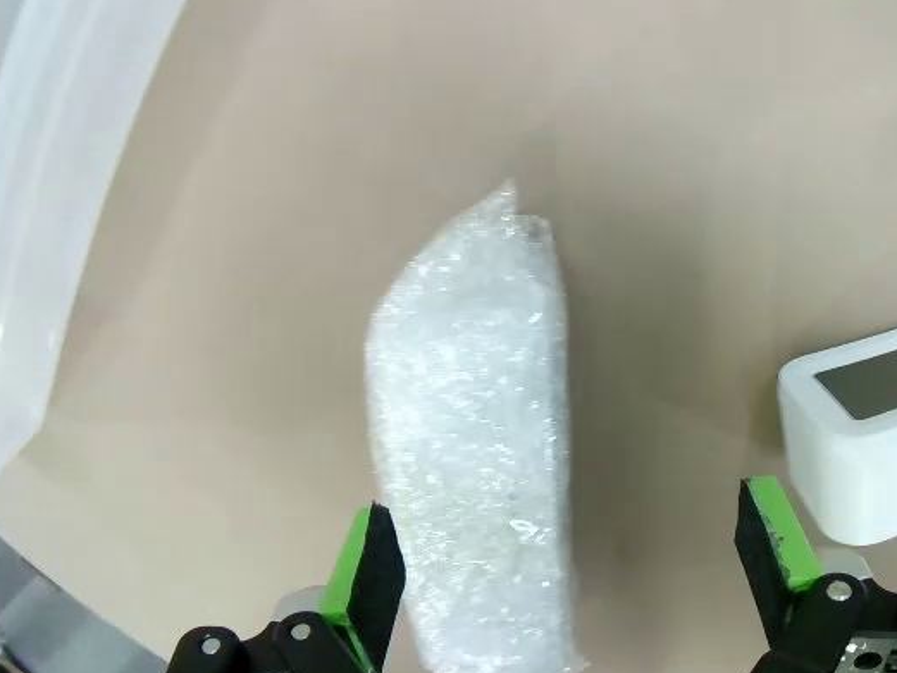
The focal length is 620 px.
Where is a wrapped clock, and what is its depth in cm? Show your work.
Location: (479, 429)
Edge pixels: (372, 455), (569, 445)
Size in the image = sqrt((569 - 372)**2 + (455 - 445)**2) = 197 px
True size ~ 5.8 cm
Depth = focal length * true size / size in the image = 620 * 5.8 / 197 = 18.3 cm
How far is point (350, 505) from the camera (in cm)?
26.8
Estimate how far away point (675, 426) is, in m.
0.250
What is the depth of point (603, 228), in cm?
22.8
